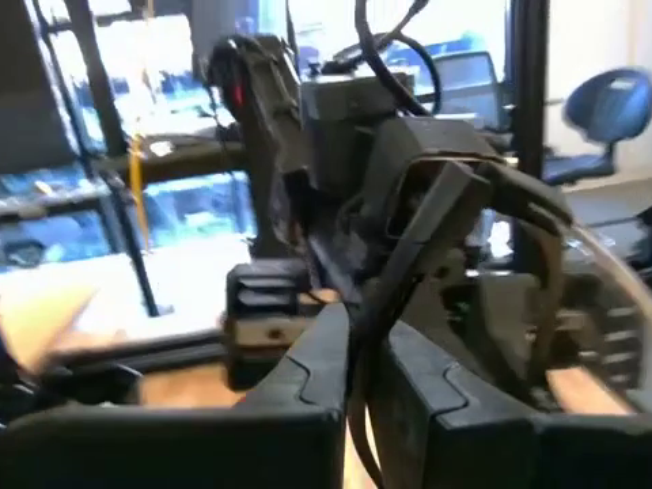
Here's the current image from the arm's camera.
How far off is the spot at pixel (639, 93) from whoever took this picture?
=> Approx. 1798 mm
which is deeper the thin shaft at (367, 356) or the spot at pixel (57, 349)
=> The spot at pixel (57, 349)
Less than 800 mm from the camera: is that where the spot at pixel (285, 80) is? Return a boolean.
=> True
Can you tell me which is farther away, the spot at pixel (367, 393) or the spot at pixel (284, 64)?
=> The spot at pixel (284, 64)
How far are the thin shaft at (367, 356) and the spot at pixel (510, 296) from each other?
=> Approx. 117 mm
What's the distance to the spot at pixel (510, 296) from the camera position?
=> Approx. 184 mm
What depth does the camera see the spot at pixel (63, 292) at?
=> Approx. 997 mm
